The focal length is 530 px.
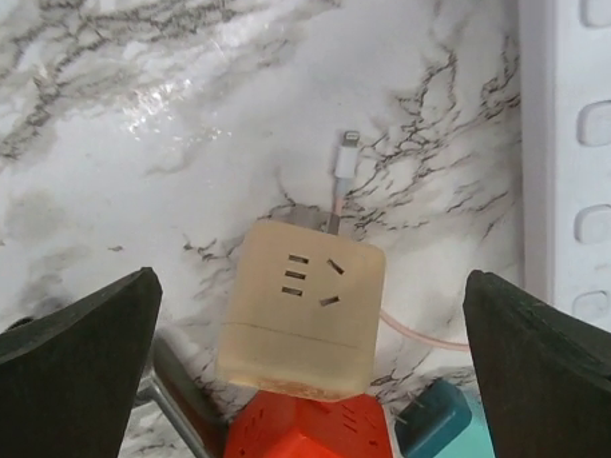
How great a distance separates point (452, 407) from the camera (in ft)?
0.847

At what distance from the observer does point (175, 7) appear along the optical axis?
21.2 centimetres

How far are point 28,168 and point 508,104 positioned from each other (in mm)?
214

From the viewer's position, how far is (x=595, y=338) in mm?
91

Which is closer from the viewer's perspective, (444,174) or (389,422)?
(444,174)

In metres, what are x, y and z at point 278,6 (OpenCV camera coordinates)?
(-0.011, -0.091, 0.212)

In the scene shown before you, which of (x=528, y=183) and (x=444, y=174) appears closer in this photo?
(x=528, y=183)

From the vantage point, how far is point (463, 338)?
0.269m

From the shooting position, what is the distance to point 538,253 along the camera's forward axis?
8.56 inches

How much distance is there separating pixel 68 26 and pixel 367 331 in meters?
0.170

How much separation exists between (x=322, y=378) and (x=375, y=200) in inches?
3.60

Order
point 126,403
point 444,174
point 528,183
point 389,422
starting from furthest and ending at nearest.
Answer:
point 389,422 → point 444,174 → point 528,183 → point 126,403

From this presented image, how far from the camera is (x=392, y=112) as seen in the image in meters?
0.227

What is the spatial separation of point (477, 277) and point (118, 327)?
90 mm

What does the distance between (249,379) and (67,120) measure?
0.445 feet

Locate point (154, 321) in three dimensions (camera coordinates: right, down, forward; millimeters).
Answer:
(-42, 26, 148)

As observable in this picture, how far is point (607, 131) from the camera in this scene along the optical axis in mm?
179

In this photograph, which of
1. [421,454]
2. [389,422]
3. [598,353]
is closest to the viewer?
[598,353]

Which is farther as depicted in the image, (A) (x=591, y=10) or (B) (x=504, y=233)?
(B) (x=504, y=233)

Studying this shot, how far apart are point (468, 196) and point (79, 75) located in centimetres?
17.9

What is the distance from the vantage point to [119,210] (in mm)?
244

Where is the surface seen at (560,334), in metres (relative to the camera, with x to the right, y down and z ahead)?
(0.047, 0.019, 0.093)

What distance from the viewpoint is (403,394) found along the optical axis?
0.924ft
